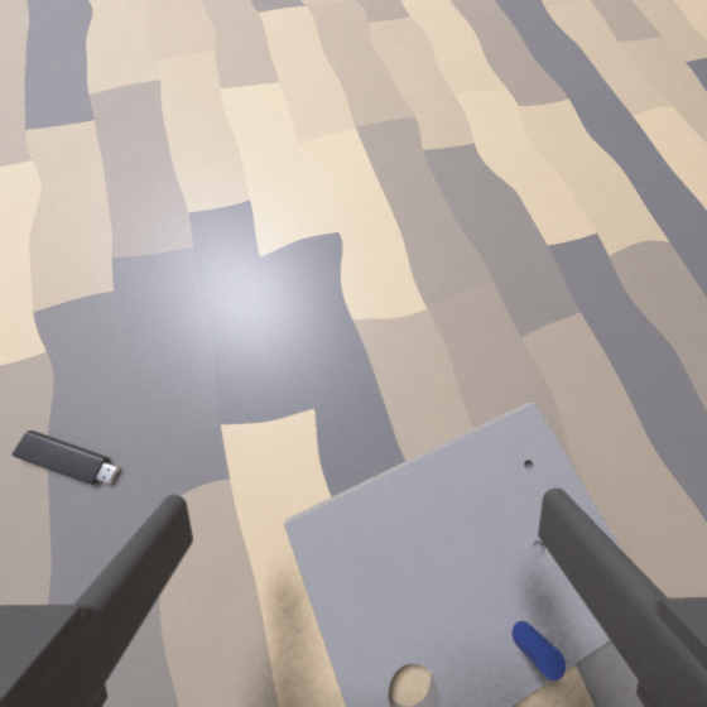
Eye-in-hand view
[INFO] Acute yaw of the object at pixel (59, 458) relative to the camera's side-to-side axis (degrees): 18
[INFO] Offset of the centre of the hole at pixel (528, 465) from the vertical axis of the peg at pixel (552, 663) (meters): 0.071
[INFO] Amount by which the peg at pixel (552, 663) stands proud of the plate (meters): 0.019
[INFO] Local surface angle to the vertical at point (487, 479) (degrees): 90
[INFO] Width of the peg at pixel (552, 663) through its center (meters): 0.010
